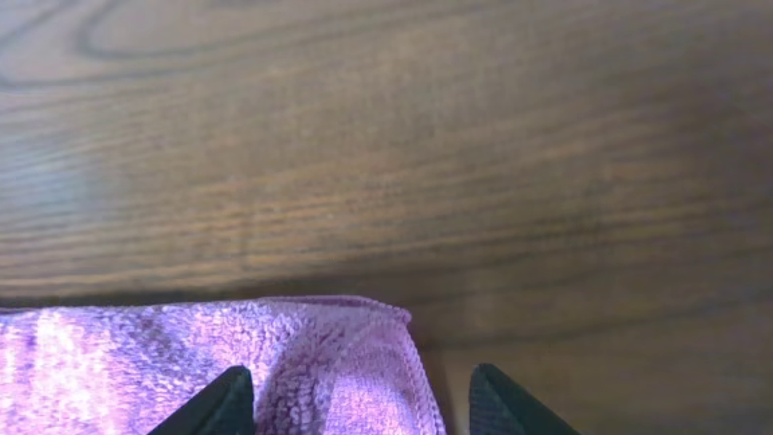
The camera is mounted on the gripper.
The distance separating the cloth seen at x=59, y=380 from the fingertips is 15 centimeters.
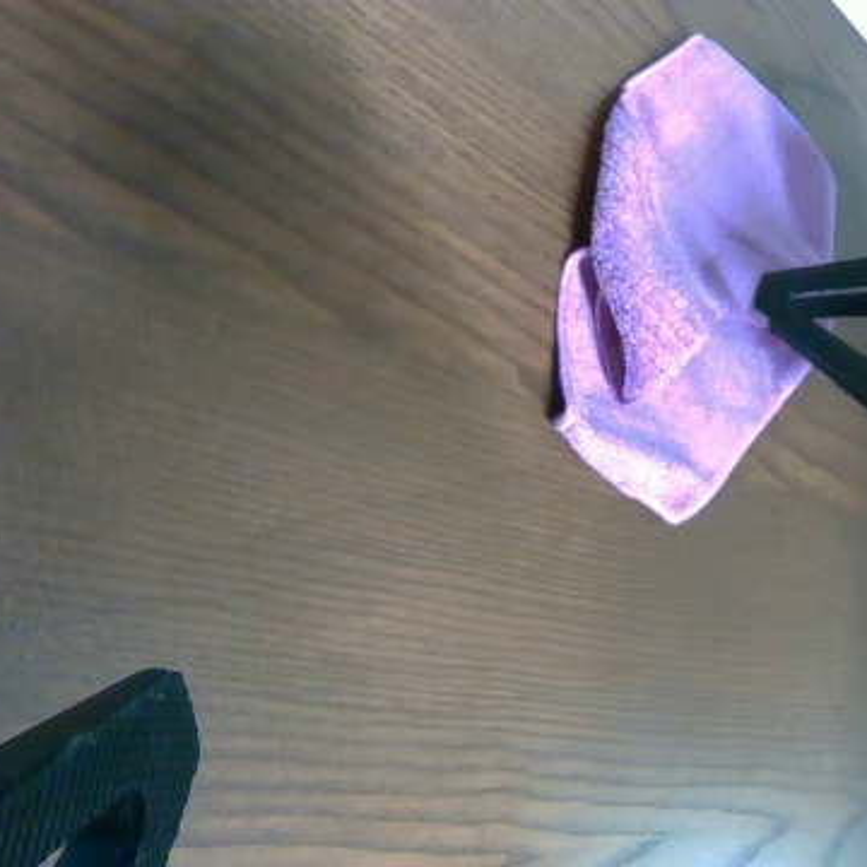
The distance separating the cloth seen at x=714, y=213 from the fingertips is 36 centimeters.
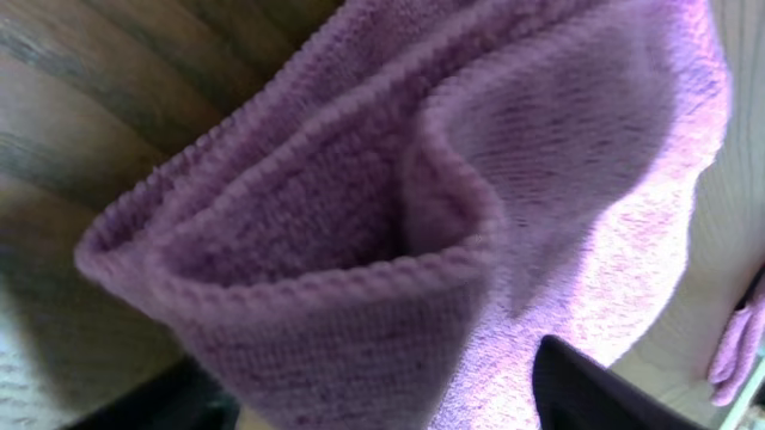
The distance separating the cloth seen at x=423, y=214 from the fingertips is 5 centimeters.
